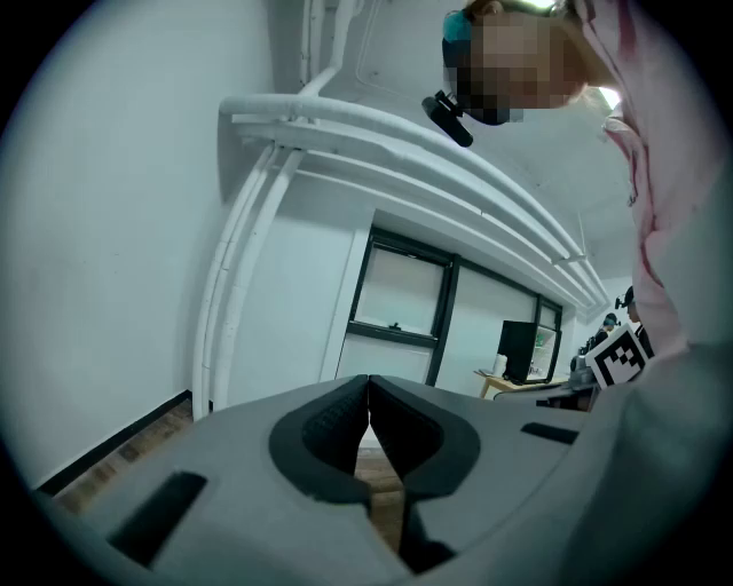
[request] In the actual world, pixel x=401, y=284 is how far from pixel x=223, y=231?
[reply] I'd say 139.9 cm.
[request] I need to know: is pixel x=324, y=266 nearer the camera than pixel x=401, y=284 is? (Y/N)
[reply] Y
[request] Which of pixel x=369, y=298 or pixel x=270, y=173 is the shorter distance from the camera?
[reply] Pixel x=270, y=173 is closer to the camera.
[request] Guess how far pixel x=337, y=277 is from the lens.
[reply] Maybe 113.3 cm.
